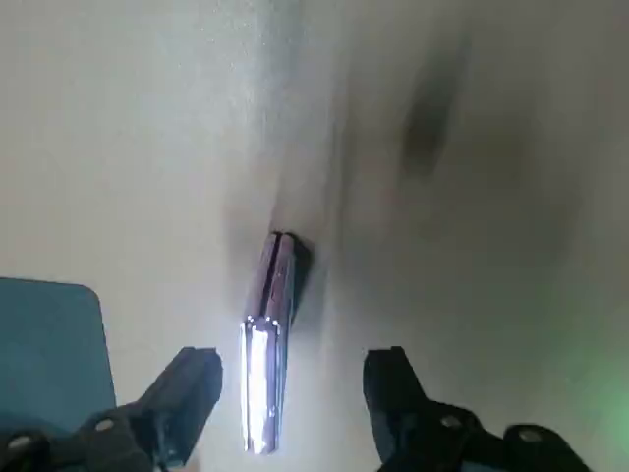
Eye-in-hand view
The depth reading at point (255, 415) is 16.0 cm.
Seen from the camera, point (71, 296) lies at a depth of 23.7 cm.
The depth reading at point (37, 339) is 25.3 cm.
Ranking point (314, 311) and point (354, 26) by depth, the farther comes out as point (314, 311).
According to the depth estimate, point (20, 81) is 18.6 cm from the camera.
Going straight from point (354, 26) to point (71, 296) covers 22.7 cm.
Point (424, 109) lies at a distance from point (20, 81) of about 20.0 cm.
